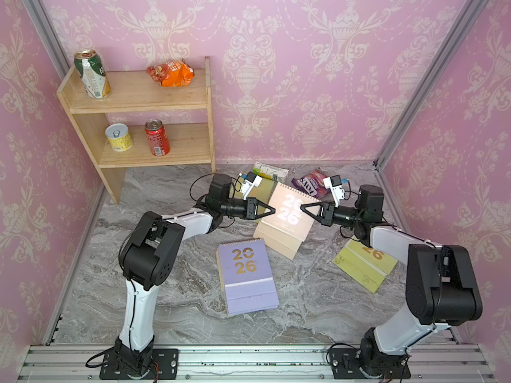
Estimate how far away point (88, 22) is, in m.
0.83
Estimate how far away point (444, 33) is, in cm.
84.3
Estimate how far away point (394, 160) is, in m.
1.18
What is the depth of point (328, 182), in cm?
82.5
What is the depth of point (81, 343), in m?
0.80
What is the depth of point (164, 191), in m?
1.14
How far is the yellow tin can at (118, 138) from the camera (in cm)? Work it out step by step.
Edges: (115, 123), (121, 152)
True span ≈ 10.4 cm
Apparent span = √((121 − 115)² + (152 − 123)²) = 30 px
Focal length ≈ 280 px
Depth = focal length × true span ÷ apparent span = 280 × 10.4 ÷ 30 = 97.1 cm
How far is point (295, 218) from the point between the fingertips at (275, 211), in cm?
6.4
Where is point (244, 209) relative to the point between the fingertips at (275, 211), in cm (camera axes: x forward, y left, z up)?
-4.0, 9.9, 0.9
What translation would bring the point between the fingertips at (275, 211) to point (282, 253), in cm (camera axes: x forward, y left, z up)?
3.6, -2.8, -13.9
